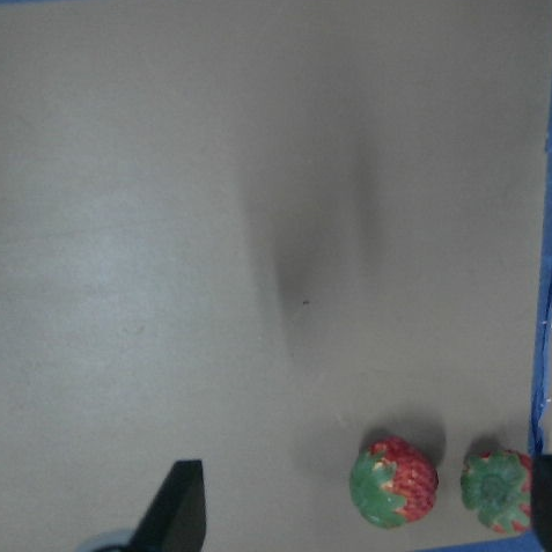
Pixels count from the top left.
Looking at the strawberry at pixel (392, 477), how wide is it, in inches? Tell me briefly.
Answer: Probably around 1.2in.
